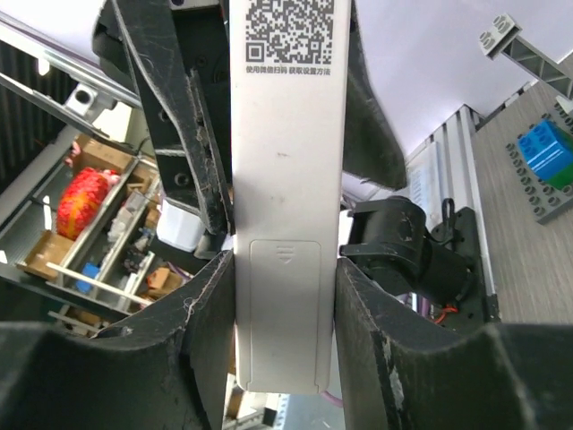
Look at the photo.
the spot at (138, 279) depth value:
3558 mm.
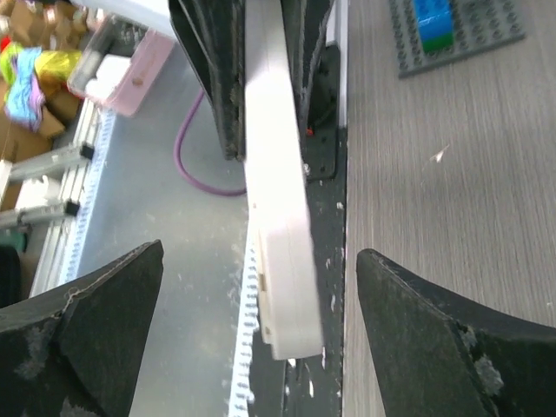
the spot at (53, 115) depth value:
2328 mm.
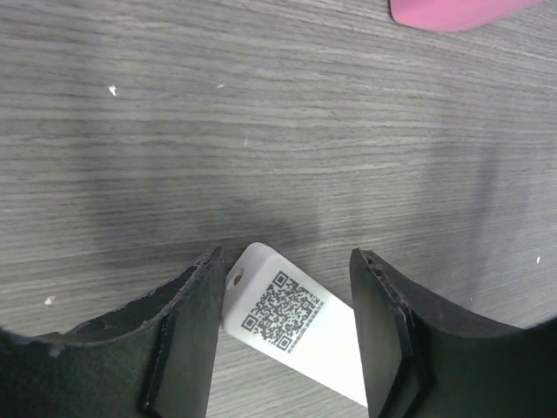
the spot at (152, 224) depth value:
140 mm.
